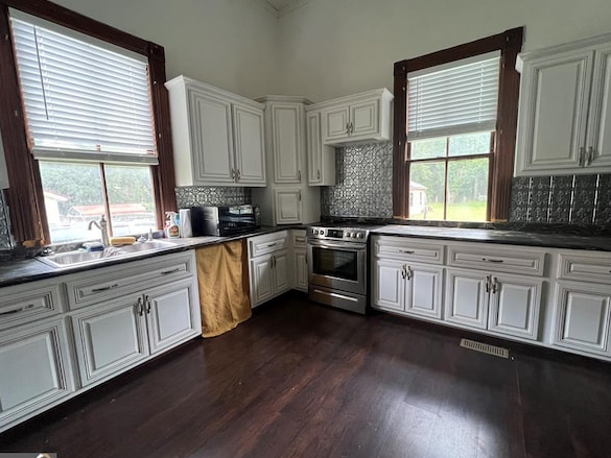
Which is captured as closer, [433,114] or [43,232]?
[43,232]

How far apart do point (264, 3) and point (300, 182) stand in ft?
8.08

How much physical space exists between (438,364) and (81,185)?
10.4 feet

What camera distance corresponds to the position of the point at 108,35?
2.32m

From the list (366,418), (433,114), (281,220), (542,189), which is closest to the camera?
(366,418)

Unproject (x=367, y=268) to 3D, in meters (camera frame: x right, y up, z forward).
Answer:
(0.65, -0.41, 2.79)

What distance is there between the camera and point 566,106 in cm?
202

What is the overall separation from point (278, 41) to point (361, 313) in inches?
152

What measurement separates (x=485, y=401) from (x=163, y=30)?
4023 mm

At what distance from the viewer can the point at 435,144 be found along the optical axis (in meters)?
2.93

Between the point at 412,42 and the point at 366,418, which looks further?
the point at 412,42

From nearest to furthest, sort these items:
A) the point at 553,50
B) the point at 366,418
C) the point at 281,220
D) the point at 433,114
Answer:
1. the point at 366,418
2. the point at 553,50
3. the point at 433,114
4. the point at 281,220

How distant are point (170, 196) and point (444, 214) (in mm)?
2881

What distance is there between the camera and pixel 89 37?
224 centimetres

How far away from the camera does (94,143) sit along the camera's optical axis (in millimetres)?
2321

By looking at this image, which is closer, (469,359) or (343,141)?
(469,359)

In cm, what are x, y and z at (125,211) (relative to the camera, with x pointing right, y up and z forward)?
(-164, 17, 258)

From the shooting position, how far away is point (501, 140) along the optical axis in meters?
2.54

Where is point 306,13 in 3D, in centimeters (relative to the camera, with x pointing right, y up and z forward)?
(3, 287, 360)

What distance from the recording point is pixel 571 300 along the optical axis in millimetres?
1936

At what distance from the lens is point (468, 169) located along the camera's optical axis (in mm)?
2771

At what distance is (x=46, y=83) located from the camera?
206 centimetres

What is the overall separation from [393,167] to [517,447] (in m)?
2.57
